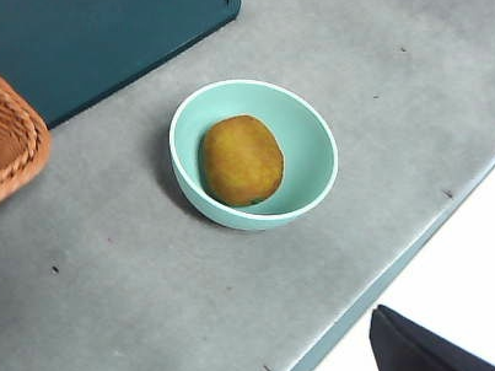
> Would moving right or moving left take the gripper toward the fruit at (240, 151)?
Right
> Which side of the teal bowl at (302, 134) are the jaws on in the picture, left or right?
Left
